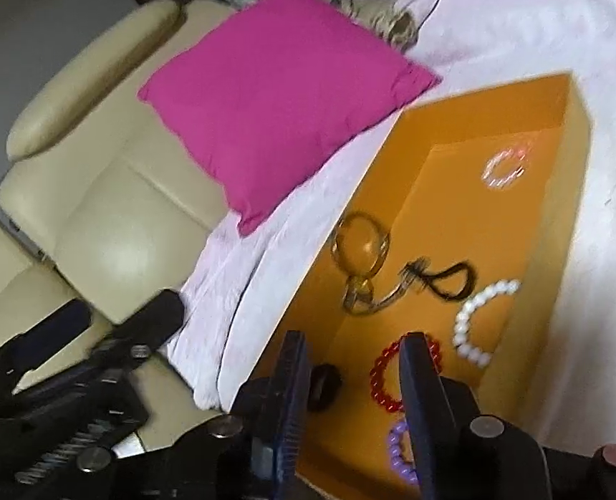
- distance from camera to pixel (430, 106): 434 millimetres
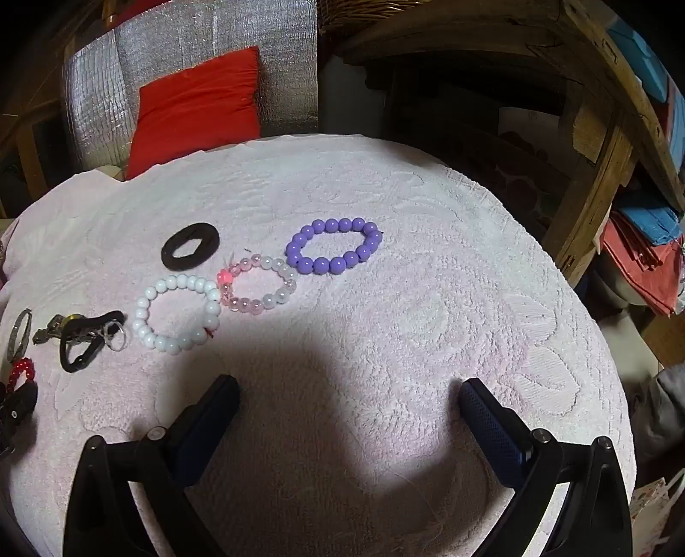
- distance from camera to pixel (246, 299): 139 millimetres
